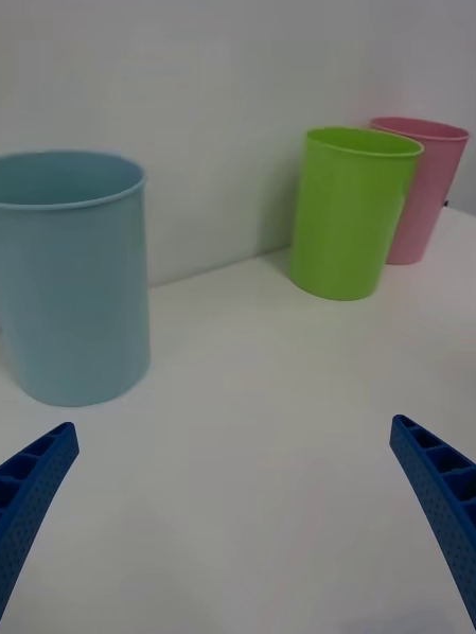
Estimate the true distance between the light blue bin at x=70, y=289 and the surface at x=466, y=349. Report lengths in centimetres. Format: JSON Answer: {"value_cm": 49.9}
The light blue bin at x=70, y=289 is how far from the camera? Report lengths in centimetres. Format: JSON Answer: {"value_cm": 35.2}
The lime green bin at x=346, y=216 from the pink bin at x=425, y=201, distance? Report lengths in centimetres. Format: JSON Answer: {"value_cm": 20.6}
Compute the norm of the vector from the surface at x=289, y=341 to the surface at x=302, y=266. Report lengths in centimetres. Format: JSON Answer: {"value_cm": 14.8}
